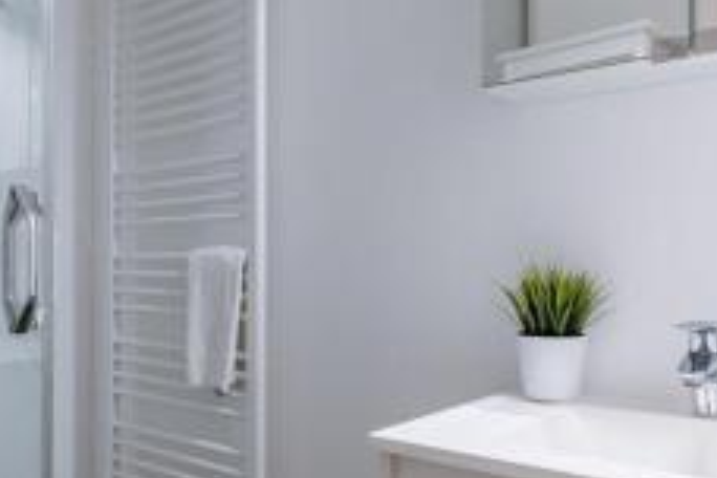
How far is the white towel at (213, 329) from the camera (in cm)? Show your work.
Edge pixels: (219, 246), (211, 391)
True size ≈ 36.3 cm
Size in the image = sqrt((219 - 211)^2 + (391 - 246)^2) = 145 px
Focal length ≈ 770 px
Depth = focal length * true size / size in the image = 770 * 36.3 / 145 = 192.8 cm
